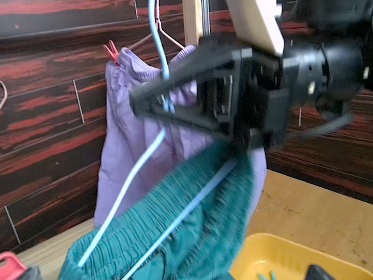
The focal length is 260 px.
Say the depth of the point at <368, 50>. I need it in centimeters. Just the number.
21.2
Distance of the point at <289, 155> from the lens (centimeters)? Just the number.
88.2
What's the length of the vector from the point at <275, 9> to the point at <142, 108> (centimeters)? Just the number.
10.7
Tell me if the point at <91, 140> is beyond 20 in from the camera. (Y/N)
Y
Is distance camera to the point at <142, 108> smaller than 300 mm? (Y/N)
Y
